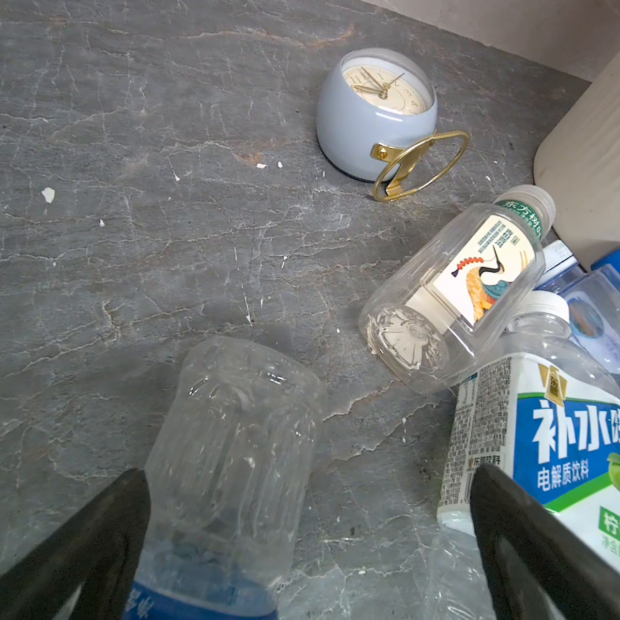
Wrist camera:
Q: Using the camera axes x right, y down, z forward, what are the x, y, z coordinates of the blue label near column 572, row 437 in inches?
A: (4.3, 2.2, 5.7)
Q: where is the bottle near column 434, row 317 relative to the camera? answer as x, y, z in inches, using x right, y down, z forward.
A: (2.2, 0.4, 6.3)
Q: Taking the point where the gripper's fingers meet when closed as the origin, give the x, y, z location of the alarm clock in inches along the camera axes, x right, y down, z forward.
A: (1.6, -6.4, 5.2)
